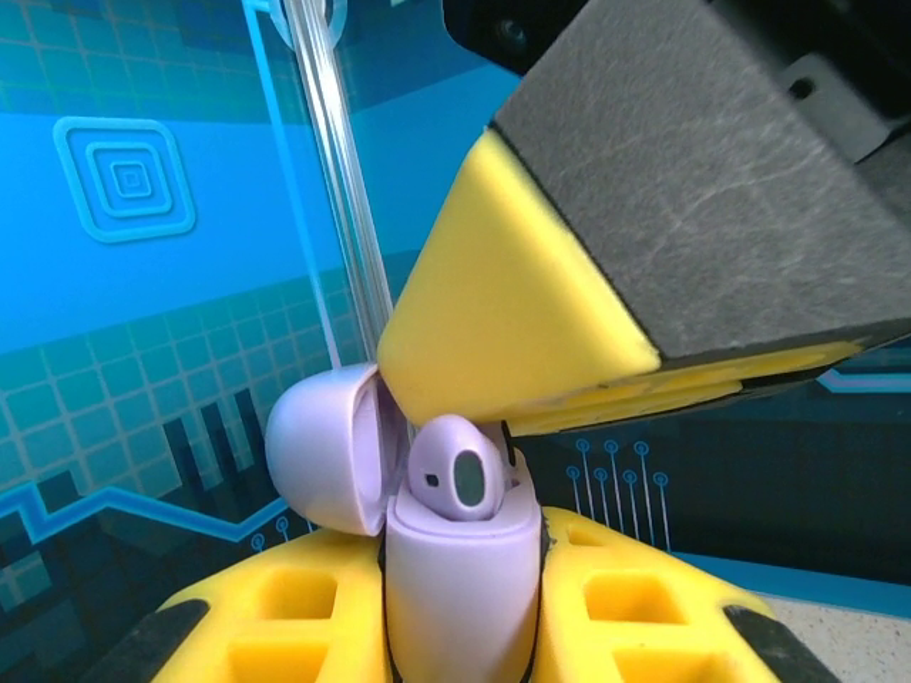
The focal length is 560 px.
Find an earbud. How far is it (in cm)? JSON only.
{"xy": [457, 475], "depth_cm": 6.9}
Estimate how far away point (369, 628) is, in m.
0.063
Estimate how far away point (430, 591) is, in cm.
6.7
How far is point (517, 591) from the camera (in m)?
0.067
